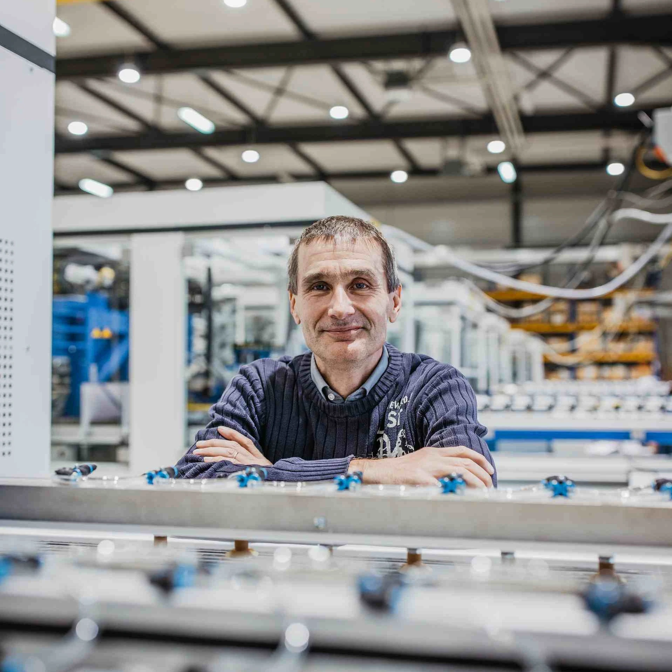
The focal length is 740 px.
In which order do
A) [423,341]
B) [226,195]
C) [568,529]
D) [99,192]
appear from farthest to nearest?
[99,192], [423,341], [226,195], [568,529]

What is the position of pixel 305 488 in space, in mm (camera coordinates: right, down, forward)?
(-39, 194, 944)

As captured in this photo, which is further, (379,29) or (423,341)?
(379,29)

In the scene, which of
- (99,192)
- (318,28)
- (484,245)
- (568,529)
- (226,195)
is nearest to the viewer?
(568,529)

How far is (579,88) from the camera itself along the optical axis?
827cm

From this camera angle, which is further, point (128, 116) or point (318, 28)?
point (128, 116)

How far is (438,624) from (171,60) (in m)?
7.16

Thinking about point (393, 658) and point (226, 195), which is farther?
point (226, 195)

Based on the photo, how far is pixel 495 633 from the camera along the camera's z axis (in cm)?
54

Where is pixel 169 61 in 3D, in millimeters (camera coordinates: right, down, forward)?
(-1560, -2574, 6934)

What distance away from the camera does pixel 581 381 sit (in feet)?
30.2

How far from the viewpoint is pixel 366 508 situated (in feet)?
2.92

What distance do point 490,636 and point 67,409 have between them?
520 cm

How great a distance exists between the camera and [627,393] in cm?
510

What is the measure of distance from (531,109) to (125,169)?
6.14 meters

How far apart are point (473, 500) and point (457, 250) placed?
1145 centimetres

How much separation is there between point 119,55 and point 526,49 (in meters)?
3.77

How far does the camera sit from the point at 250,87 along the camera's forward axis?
821cm

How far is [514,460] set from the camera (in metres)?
4.21

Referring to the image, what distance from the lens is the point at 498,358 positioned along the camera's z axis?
8.63 metres

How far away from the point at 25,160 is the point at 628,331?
11404 mm

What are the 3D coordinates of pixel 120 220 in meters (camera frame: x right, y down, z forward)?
(-1.16, -0.62, 3.96)

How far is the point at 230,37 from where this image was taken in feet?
22.6
